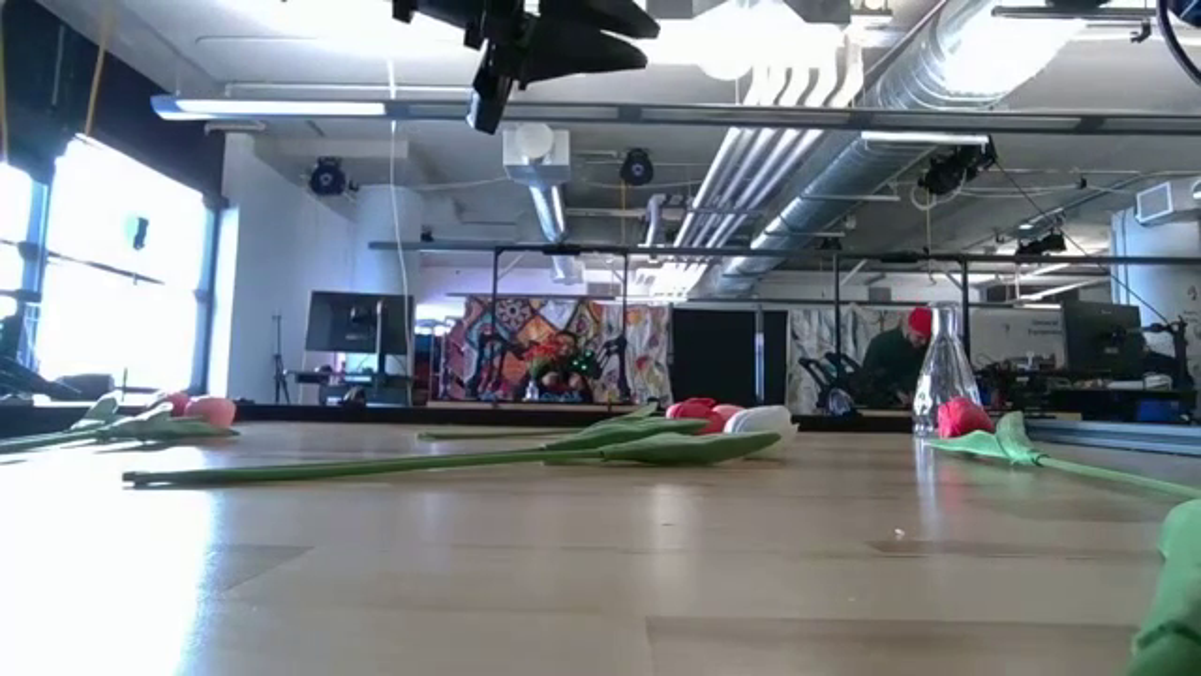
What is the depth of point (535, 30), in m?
0.365
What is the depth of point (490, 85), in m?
0.408
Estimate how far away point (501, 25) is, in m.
0.352
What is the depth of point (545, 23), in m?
0.369
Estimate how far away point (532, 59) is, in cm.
35.5
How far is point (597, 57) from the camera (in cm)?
36.4
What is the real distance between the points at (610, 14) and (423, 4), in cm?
10.4
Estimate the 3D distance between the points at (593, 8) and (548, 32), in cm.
4.5
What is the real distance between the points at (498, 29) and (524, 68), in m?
0.032
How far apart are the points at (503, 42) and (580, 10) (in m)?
0.054
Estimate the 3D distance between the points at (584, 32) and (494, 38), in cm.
5.5
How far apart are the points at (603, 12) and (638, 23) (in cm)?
2.5
